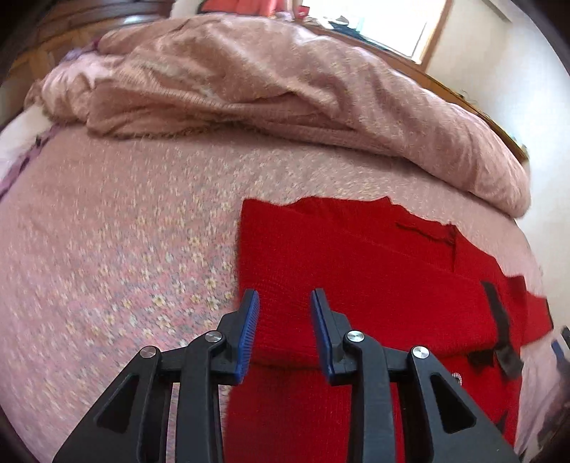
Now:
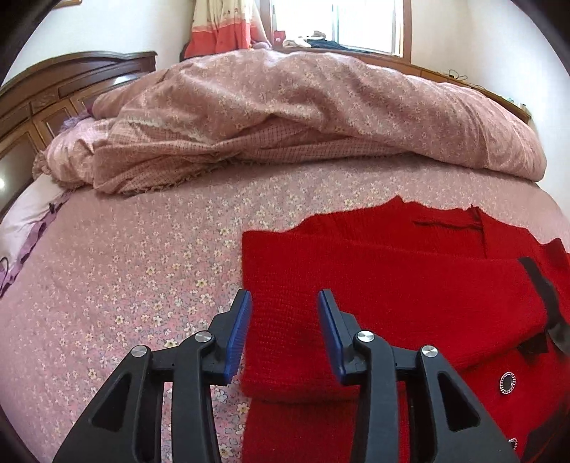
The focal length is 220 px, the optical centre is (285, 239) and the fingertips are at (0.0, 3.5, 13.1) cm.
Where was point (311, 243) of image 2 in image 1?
[306, 223]
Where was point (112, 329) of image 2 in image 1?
[96, 279]
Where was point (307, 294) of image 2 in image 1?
[298, 270]
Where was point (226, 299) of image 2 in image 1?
[220, 261]
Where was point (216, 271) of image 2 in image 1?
[210, 232]
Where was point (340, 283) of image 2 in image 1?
[328, 266]
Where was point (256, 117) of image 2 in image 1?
[276, 90]
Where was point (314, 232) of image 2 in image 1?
[310, 213]
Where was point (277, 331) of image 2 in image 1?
[267, 298]
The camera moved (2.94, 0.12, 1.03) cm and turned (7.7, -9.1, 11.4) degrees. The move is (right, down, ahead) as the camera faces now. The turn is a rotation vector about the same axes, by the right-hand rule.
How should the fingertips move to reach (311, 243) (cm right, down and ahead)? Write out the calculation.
Same point in image 1: (306, 223)
Lens distortion: small
With the camera's turn undone = (306, 223) rotated by (-7.7, 9.1, -11.4) degrees = (341, 245)
Disparity in x = 341 − 311 = 30 px
Pixels from centre = 341 − 285 = 56 px
Depth = (focal length × move right − pixels from centre × move ahead) / disparity = (220 × 2.94 − 56 × 1.03) / 30 = (646.8 − 57.68) / 30 = 589.12 / 30 = 19.6 cm
Right of the camera = (x − centre x) × depth / focal length = (311 − 285) × 19.6 / 220 = 2.3 cm
Down from the camera = (y − centre y) × depth / focal length = (243 − 239) × 19.6 / 220 = 0.4 cm
From the fingertips = (right, down, depth) − fingertips = (2.3, 0.4, 19.6) − (0.0, 3.5, 13.1) = (2.3, -3.1, 6.5) cm
Would the fingertips close on that exact spot? no
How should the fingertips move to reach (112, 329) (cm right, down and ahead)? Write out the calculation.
Same point in image 1: (96, 279)
Lens distortion: too large to triangulate
Estimated depth ≈ 15.1 cm
Right of the camera ≈ -16.9 cm
Down from the camera ≈ 8.8 cm
From the fingertips = (right, down, depth) − fingertips = (-16.9, 8.8, 15.1) − (0.0, 3.5, 13.1) = (-16.9, 5.3, 2.0) cm
Would the fingertips close on that exact spot? no
